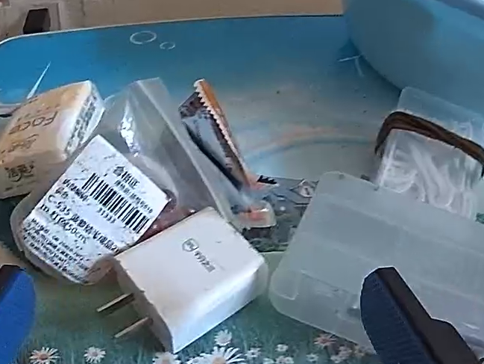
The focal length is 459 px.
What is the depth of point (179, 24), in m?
0.346
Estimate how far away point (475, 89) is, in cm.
22.4
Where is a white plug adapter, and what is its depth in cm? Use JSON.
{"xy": [193, 278], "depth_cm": 15.4}
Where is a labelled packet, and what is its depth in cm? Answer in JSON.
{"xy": [91, 212], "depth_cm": 16.2}
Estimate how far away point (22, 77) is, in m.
0.295
